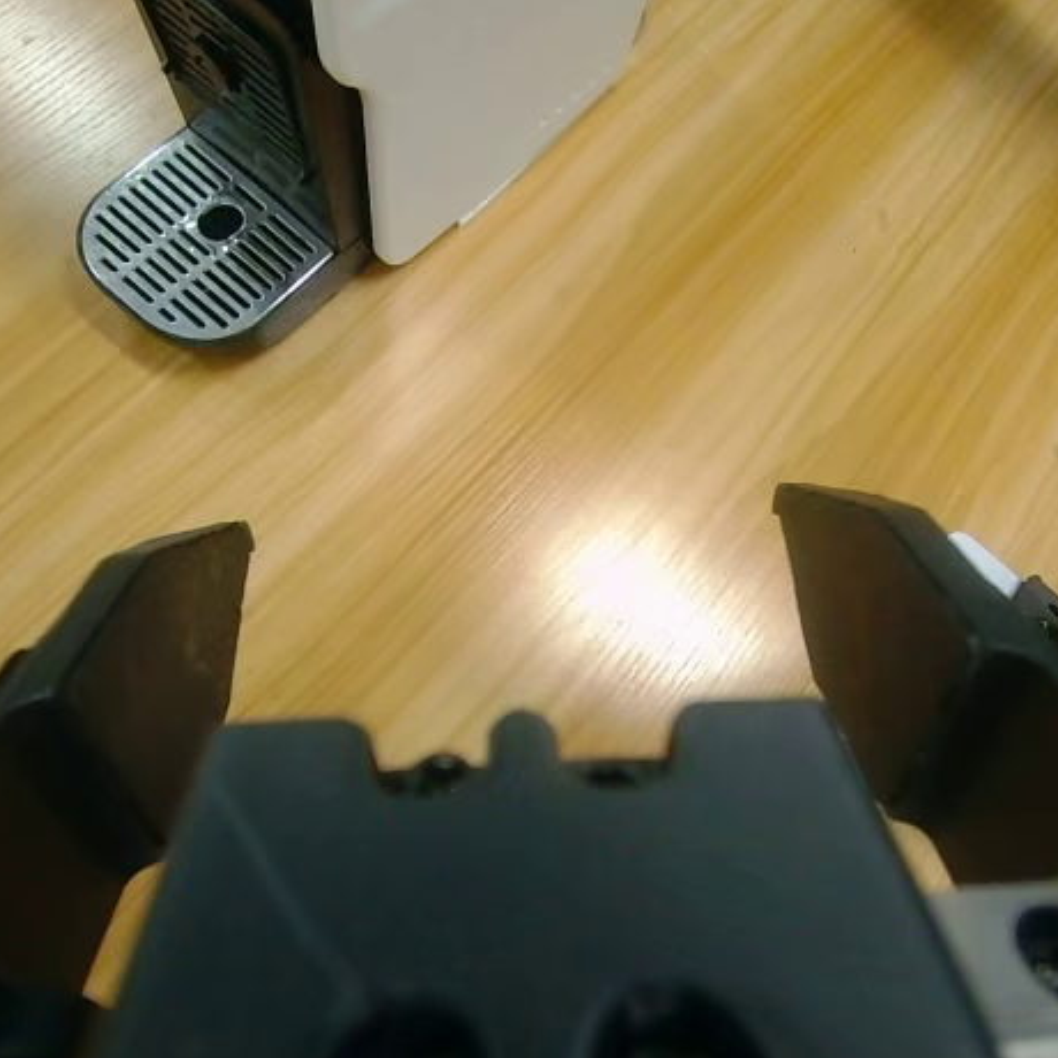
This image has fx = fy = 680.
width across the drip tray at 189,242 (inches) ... 3.3
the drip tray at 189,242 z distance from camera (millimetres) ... 275
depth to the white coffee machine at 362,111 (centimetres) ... 22.6
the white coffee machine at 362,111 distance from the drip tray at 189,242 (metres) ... 0.095
